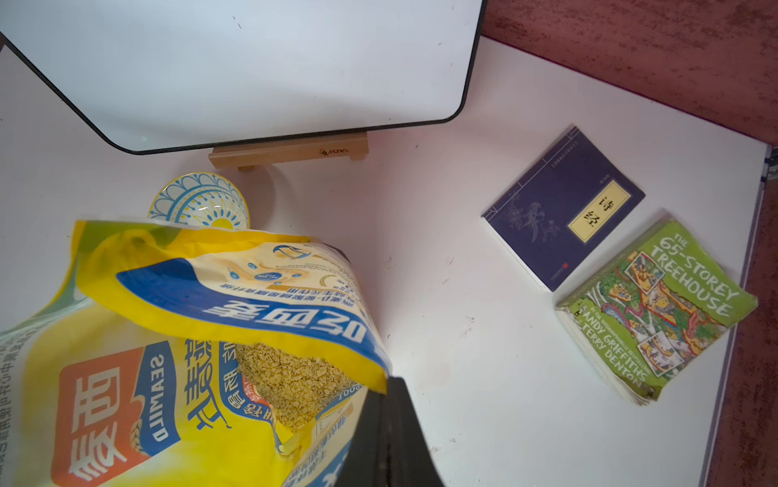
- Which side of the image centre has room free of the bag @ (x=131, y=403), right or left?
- Right.
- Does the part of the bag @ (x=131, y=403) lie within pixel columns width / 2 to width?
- No.
